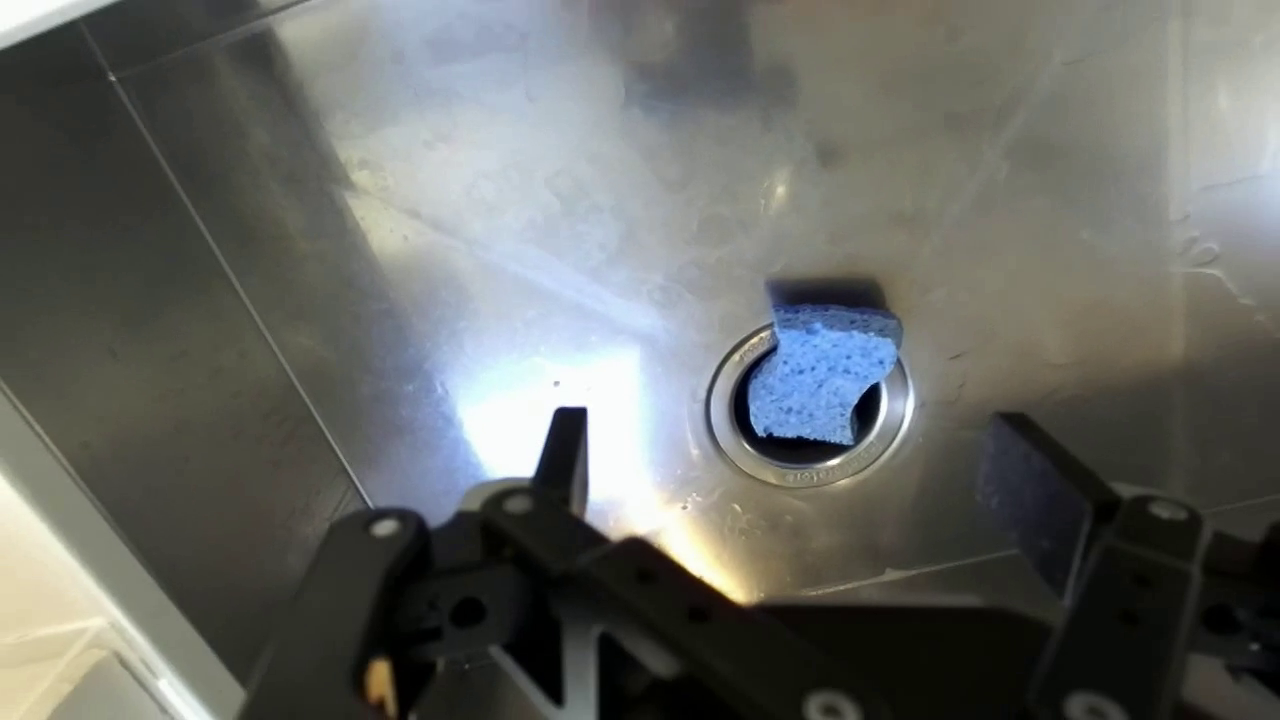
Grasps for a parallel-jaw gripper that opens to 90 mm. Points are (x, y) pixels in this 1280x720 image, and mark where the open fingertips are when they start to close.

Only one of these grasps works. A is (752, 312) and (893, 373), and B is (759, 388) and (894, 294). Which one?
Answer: A

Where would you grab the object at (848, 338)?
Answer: [[758, 355], [911, 343]]

